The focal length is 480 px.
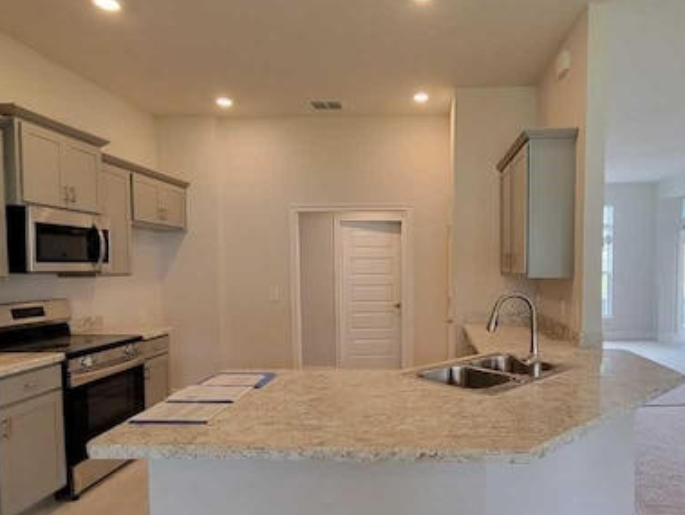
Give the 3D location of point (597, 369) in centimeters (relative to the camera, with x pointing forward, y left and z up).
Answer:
(214, -124, -54)

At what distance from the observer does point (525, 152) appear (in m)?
3.02

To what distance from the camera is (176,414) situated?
5.52 feet

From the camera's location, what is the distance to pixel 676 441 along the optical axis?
3.41 meters

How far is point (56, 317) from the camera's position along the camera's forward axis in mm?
3811

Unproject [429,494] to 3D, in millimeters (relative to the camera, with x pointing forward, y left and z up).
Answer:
(1552, -299, -801)

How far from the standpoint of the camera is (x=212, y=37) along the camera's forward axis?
11.4ft

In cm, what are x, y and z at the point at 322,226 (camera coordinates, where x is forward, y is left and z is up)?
(610, 19, 36)

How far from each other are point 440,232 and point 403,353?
129 centimetres

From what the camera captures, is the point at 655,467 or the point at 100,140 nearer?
the point at 655,467

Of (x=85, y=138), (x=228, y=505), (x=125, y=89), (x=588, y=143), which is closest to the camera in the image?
(x=228, y=505)

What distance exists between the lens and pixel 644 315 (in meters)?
8.17

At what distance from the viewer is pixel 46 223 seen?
3316 mm

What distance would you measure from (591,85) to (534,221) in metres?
0.86

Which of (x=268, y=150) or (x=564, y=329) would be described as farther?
(x=268, y=150)

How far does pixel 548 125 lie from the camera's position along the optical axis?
359 cm

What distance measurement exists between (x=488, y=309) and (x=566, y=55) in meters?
2.08

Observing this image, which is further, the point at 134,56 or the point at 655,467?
the point at 134,56

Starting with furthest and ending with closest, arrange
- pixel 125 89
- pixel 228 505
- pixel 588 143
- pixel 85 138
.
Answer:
pixel 125 89
pixel 85 138
pixel 588 143
pixel 228 505

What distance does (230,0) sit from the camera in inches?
118

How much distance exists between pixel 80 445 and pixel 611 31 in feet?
14.1

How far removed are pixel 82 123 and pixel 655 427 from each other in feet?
17.8

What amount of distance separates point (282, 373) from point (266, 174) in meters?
3.22
